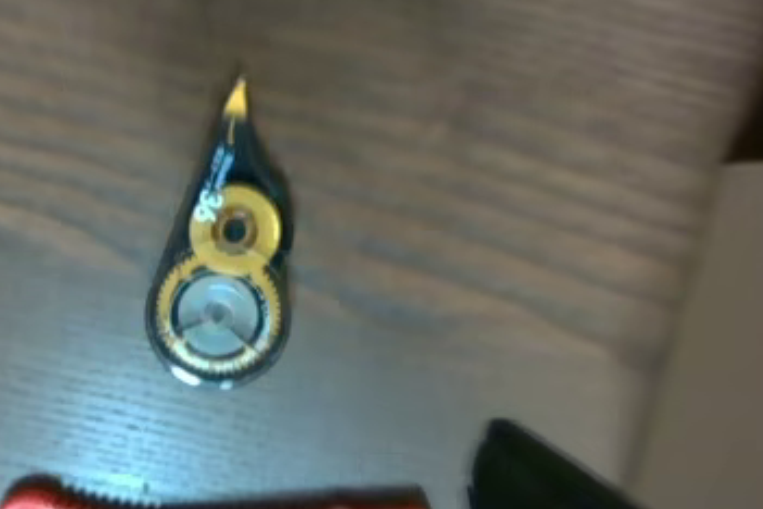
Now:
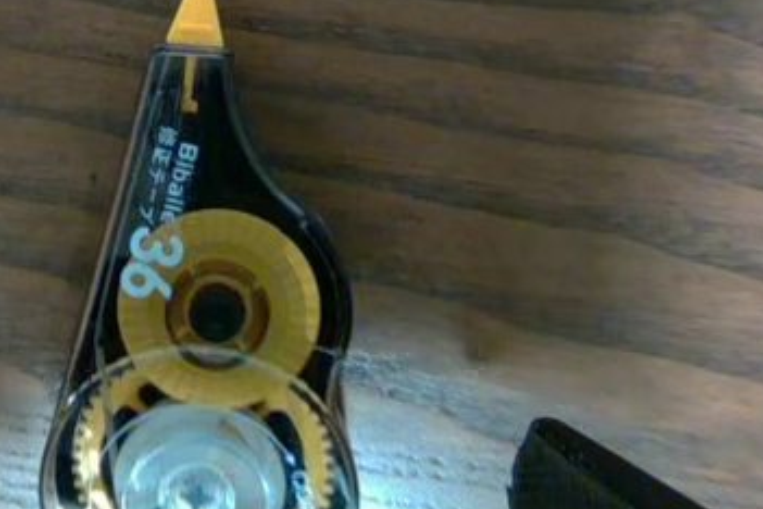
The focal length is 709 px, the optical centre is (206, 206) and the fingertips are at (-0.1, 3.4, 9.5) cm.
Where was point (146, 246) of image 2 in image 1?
[206, 198]
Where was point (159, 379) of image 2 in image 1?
[206, 261]
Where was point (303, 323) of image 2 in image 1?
[272, 238]
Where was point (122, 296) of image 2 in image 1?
[193, 220]
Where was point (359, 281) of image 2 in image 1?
[298, 224]
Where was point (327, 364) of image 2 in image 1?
[281, 257]
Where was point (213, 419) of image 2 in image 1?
[228, 281]
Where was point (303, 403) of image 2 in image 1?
[268, 275]
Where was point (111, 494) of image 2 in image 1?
[178, 313]
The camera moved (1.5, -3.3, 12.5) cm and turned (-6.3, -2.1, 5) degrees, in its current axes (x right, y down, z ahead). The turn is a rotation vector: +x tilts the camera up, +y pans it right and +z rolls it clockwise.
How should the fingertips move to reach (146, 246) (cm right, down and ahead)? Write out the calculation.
In image 1: (206, 198)
Lens distortion: small
With the camera's turn undone = (206, 198) rotated by (6.3, 2.1, -5) degrees = (228, 119)
Parallax in y = 119 − 246 = -127 px
Pixels from centre = 119 − 206 = -87 px
Depth = (focal length × move down − pixels from centre × move ahead) / parallax = (709 × (-3.3) − (-87) × 12.5) / (-127) = (-2339.7 − (-1087.5)) / (-127) = -1252.2 / (-127) = 9.9 cm
Right of the camera = (x − centre x) × depth / focal length = (146 − 206) × 9.9 / 709 = -0.8 cm
Down from the camera = (y − centre y) × depth / focal length = (246 − 206) × 9.9 / 709 = 0.6 cm
From the fingertips = (right, down, depth) − fingertips = (-0.8, 0.6, 9.9) − (-0.1, 3.4, 9.5) = (-0.7, -2.8, 0.4) cm
Is that point where the fingertips would close? no
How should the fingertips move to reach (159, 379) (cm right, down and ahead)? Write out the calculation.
In image 1: (206, 261)
Lens distortion: small
With the camera's turn undone = (206, 261) rotated by (6.3, 2.1, -5) degrees = (233, 182)
Parallax in y = 182 − 379 = -197 px
Pixels from centre = 182 − 206 = -24 px
Depth = (focal length × move down − pixels from centre × move ahead) / parallax = (709 × (-3.3) − (-24) × 12.5) / (-197) = (-2339.7 − (-300)) / (-197) = -2039.7 / (-197) = 10.4 cm
Right of the camera = (x − centre x) × depth / focal length = (159 − 206) × 10.4 / 709 = -0.7 cm
Down from the camera = (y − centre y) × depth / focal length = (379 − 206) × 10.4 / 709 = 2.5 cm
From the fingertips = (right, down, depth) − fingertips = (-0.7, 2.5, 10.4) − (-0.1, 3.4, 9.5) = (-0.6, -0.9, 0.9) cm
Is that point where the fingertips would close? maybe
